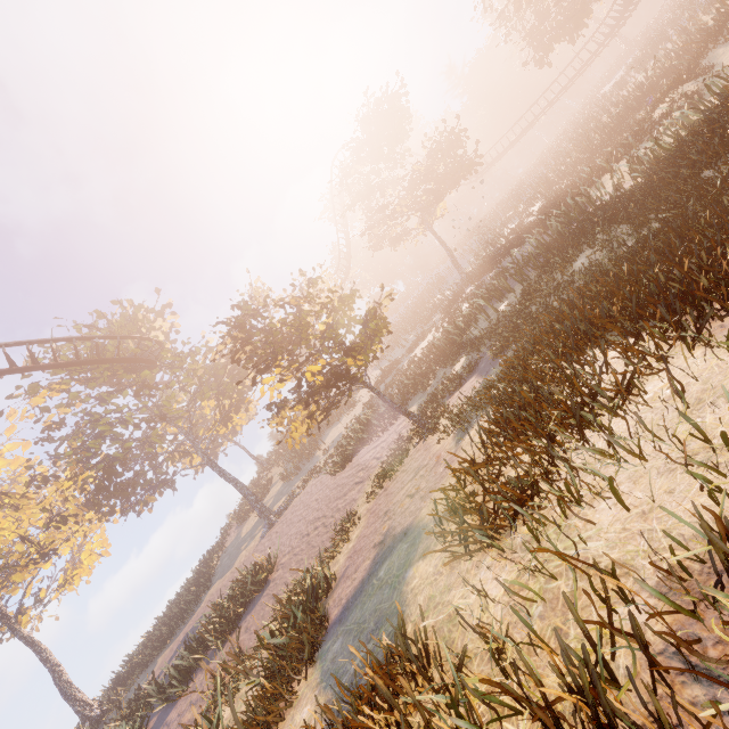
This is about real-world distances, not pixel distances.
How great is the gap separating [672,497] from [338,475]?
1663 cm

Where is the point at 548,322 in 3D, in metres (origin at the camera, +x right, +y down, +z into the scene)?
(3.53, -0.80, 7.00)

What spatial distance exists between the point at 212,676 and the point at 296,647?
18.7 feet

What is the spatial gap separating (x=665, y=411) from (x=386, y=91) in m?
33.6

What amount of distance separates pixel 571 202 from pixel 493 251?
1535 cm

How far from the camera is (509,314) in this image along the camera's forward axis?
38.7 feet

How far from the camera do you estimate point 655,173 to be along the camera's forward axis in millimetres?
10891

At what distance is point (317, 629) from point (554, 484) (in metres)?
5.75

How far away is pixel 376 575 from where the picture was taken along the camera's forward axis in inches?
247

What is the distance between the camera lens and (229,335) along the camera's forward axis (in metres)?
11.3

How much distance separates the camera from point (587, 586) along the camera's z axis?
92.4 inches

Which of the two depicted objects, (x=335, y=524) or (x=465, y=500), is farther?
(x=335, y=524)

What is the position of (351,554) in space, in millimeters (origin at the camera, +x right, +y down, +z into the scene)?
(-345, 4992, 9594)

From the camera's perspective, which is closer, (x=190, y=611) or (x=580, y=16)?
(x=190, y=611)

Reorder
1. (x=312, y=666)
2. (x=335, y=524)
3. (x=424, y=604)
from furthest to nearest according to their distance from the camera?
(x=335, y=524), (x=312, y=666), (x=424, y=604)

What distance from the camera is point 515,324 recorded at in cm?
1052

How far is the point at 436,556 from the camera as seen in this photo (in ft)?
15.0

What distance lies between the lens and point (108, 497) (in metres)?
22.5

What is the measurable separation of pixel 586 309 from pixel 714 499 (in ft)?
14.0

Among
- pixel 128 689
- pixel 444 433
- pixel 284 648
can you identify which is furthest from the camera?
pixel 128 689

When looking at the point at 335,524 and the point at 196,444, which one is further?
the point at 196,444

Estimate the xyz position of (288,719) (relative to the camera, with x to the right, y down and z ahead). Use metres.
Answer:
(-1.10, 5.15, 5.29)

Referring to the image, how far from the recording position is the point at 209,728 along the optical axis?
7160 millimetres
